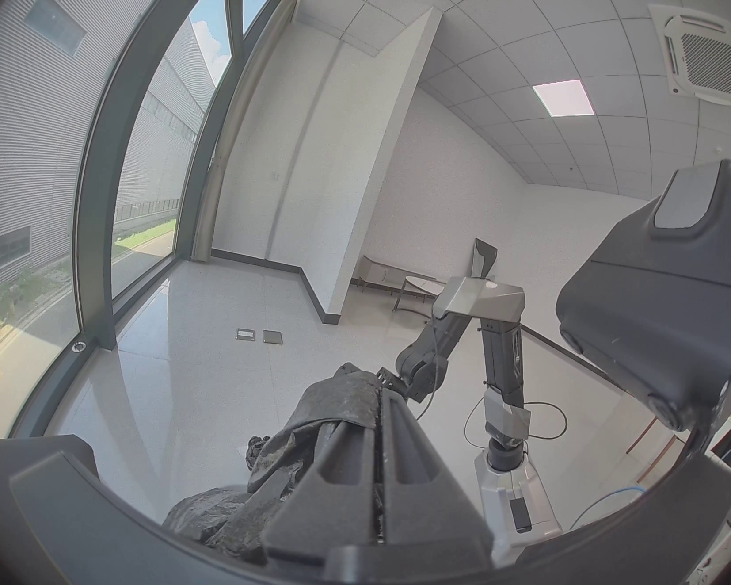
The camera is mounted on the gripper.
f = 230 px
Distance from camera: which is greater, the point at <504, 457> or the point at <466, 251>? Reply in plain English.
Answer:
the point at <466, 251>
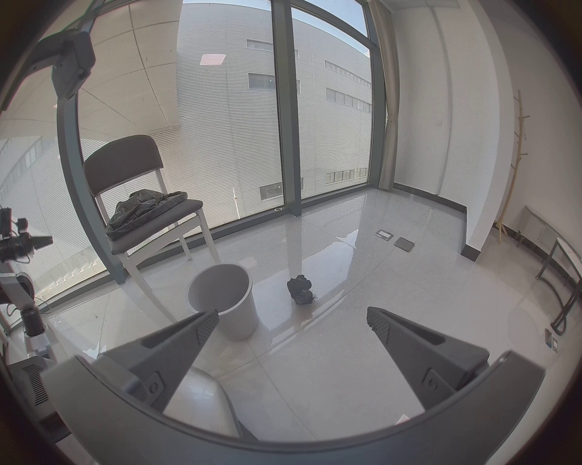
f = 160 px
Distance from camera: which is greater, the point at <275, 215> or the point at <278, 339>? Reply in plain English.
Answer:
the point at <275, 215>
